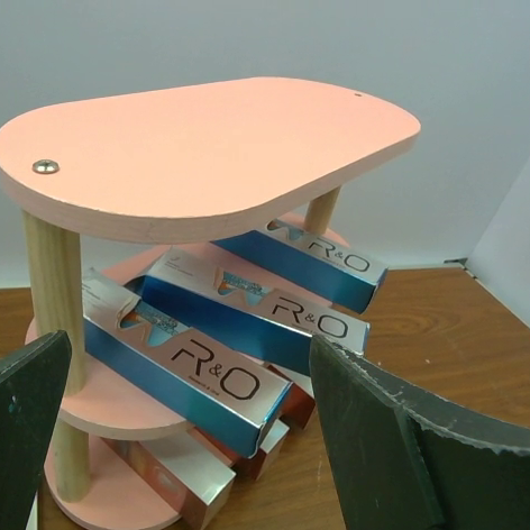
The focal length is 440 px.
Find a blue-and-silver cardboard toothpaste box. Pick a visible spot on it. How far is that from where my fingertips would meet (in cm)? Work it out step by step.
Where the fingertips would meet: pixel (188, 345), depth ≈ 14.8 cm
Blue-and-silver cardboard toothpaste box: pixel (229, 395), depth ≈ 28.3 cm
Ahead = object depth − fingertip depth = 28.3 − 14.8 = 13.5 cm
Right of the fingertips ≈ 1.9 cm
Down from the fingertips ≈ 5.5 cm
Distance = √(ahead² + right² + down²) = √(13.5² + 1.9² + 5.5²) = 14.7 cm
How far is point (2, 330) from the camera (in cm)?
60.3
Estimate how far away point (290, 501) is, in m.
0.470
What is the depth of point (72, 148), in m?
0.248
